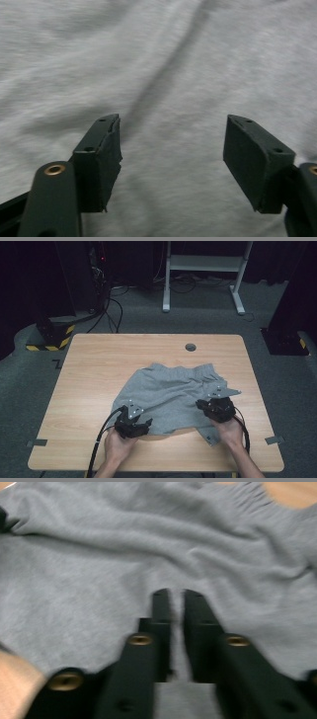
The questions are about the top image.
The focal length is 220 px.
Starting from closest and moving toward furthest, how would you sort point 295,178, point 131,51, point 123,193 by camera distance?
point 295,178 < point 123,193 < point 131,51

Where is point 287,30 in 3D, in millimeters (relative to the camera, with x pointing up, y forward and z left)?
(81, 201, -119)

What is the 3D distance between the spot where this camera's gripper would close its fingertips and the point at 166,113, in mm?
42

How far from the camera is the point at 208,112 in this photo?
0.158 metres

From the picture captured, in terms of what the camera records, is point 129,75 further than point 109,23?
No

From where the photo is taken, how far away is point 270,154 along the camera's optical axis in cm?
7.0

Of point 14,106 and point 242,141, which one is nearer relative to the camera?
point 242,141

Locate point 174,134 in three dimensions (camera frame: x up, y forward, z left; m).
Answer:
(-0.011, 0.148, -0.011)

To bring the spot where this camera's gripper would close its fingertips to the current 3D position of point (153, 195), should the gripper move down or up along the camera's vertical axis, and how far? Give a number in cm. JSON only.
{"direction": "down", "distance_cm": 3.9}

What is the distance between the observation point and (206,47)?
0.186m

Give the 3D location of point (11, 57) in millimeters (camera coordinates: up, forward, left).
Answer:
(49, 168, 118)

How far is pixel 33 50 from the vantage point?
17.2cm

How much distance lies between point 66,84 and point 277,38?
0.188 metres

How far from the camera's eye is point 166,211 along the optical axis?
12.4 cm

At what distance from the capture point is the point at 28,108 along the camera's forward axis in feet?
0.479

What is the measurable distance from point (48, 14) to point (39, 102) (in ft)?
0.326

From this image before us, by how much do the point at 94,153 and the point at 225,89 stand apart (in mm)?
129

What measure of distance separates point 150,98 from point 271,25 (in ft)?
0.464

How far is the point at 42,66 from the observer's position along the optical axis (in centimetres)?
16.4

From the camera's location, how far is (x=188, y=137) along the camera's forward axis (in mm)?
147

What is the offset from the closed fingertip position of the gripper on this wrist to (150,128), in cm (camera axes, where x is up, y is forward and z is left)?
(0.0, 3.4, 1.1)

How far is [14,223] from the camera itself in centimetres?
6.0

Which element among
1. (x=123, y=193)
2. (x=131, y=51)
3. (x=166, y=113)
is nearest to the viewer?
(x=123, y=193)

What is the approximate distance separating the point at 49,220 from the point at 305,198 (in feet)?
0.217

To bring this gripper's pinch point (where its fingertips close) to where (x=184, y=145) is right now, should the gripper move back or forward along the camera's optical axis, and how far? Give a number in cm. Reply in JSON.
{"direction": "forward", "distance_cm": 3.1}

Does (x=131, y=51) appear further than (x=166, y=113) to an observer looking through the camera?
Yes
